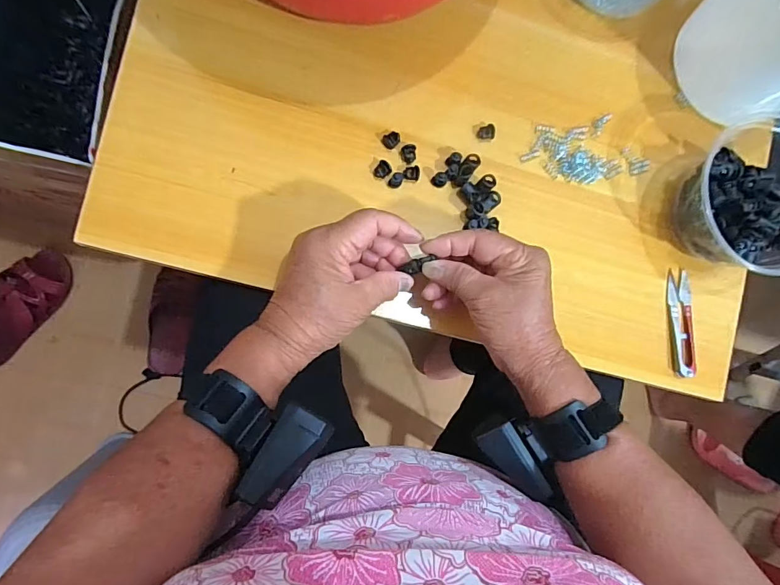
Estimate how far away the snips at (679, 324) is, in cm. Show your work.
Opposite edges: (676, 271), (683, 378)
Real size ≈ 10.2 cm
Size in the image = √((683 − 676)² + (378 − 271)²) = 107 px
Focal length ≈ 430 px
Distance from the camera = focal length × real size ÷ size in the image = 430 × 10.2 ÷ 107 = 41.0 cm
